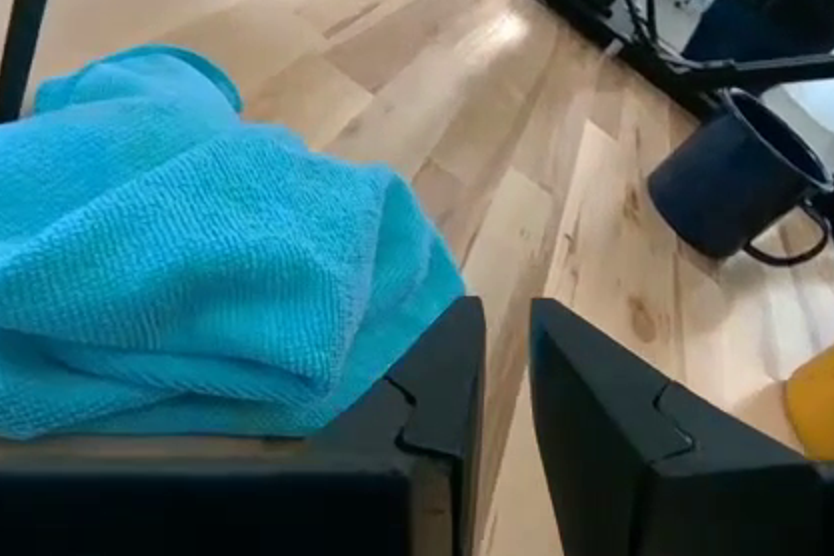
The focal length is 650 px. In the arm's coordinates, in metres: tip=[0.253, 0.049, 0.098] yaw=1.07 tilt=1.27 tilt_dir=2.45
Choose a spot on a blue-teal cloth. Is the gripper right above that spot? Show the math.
Blue-teal cloth: at (107, 269)
Where the gripper would land: below the image
Gap right in the image ≈ -0.068 m
Gap up in the image ≈ 0.040 m
Image right, in the arm's axes = (cos(yaw), sin(yaw)) = (cos(1.07), sin(1.07)) = (0.480, 0.877)
Image up, in the arm's axes = (-sin(yaw), cos(yaw)) = (-0.877, 0.480)
Move = gap right × image right + gap up × image up = -0.068 × (0.480, 0.877) + 0.040 × (-0.877, 0.480) = (-0.068, -0.040) m
New position = tip + move = (0.253, 0.049) + (-0.068, -0.040) = (0.185, 0.009) m
Distance to move = √((-0.068)² + (-0.040)²) = 0.079 m
Lined up (within 0.02 m)? 0.079 ≥ 0.02, so no
